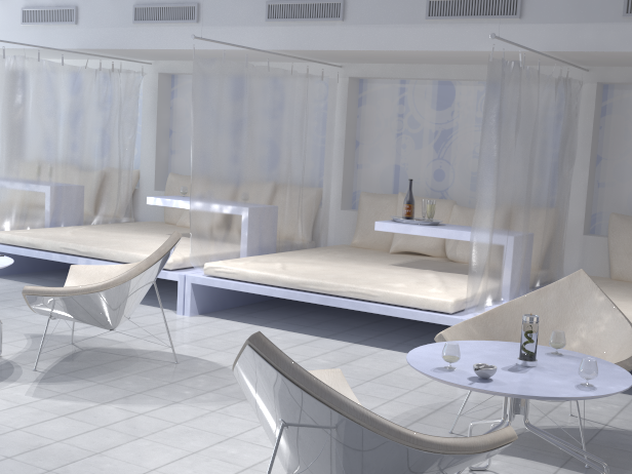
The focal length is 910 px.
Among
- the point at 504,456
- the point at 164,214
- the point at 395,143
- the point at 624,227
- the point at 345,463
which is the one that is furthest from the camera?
the point at 164,214

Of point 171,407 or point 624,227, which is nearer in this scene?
point 171,407

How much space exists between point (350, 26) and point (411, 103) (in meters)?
1.30

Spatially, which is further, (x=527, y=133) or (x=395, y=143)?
(x=395, y=143)

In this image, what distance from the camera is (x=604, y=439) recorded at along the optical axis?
4.21m

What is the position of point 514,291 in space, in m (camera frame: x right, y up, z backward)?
(1.31, -0.36, -5.95)

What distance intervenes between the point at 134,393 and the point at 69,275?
1.25 meters

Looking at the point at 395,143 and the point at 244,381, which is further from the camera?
the point at 395,143

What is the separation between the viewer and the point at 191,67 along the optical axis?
29.5 feet

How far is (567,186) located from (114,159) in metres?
4.39

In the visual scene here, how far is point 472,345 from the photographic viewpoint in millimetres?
3631

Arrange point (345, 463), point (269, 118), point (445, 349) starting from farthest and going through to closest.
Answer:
1. point (269, 118)
2. point (445, 349)
3. point (345, 463)

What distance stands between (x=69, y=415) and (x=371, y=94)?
188 inches

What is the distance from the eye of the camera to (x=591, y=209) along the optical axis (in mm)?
7172

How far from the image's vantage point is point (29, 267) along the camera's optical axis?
8.11 metres

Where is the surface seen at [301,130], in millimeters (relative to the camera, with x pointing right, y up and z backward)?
(-123, 892, -7677)

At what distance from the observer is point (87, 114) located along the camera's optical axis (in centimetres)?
857

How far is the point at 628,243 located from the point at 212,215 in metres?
3.12

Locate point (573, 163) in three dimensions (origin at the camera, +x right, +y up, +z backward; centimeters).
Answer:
(194, 55, -681)

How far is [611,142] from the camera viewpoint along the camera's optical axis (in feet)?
23.2

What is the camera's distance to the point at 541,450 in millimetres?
4005

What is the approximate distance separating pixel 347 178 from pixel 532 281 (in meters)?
2.44

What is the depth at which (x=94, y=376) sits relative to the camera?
487cm
